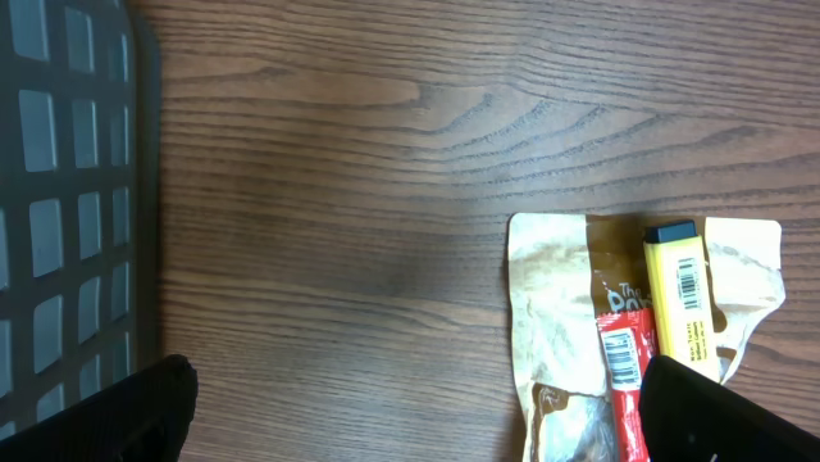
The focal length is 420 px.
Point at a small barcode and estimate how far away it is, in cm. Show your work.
Pixel: (687, 265)
Opposite edges: (689, 258), (689, 308)
Size in the image = 308 - 258 = 50 px
True size ≈ 2.5 cm
Depth = focal length * true size / size in the image = 420 * 2.5 / 50 = 21.0 cm
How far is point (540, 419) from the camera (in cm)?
24.9
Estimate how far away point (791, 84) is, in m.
0.225
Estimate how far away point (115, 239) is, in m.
0.189
